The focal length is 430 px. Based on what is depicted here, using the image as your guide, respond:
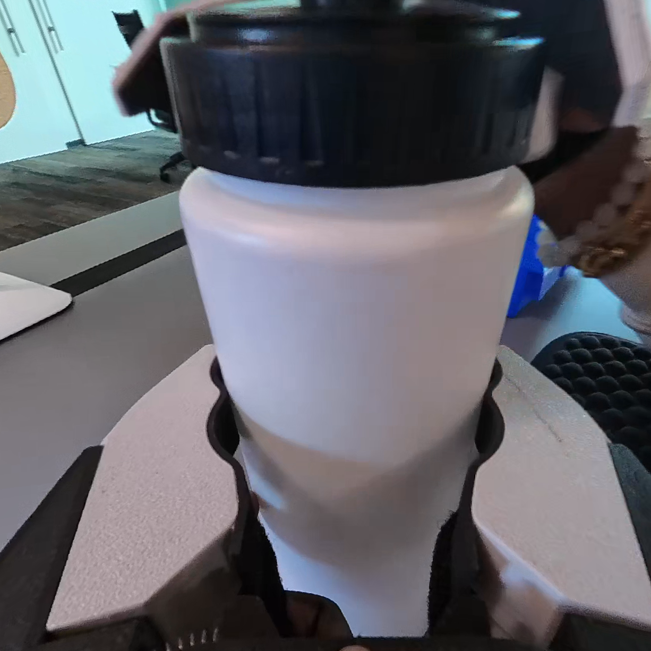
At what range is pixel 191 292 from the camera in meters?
0.463

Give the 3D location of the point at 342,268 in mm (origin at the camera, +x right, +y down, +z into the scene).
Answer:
(3, -8, 66)

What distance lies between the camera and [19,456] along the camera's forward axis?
0.280 meters

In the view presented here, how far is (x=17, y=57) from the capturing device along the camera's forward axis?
4.247 meters

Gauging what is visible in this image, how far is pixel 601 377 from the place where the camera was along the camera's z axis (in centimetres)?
27.7

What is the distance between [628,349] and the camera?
0.976 feet

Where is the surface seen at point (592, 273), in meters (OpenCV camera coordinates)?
(0.141, -0.025, 0.216)

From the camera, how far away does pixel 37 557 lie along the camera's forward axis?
6.6 cm

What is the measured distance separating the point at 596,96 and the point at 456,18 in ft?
0.112

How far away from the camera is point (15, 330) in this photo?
0.408 m

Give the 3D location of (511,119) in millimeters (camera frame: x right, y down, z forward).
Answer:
(28, -30, 65)

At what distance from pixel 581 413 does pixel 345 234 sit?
6.8 centimetres

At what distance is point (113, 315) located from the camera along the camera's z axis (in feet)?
1.418

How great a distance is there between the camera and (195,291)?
465 millimetres
